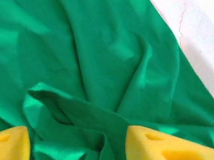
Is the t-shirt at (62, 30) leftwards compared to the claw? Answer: yes
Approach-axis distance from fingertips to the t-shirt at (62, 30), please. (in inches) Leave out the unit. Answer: 7.5
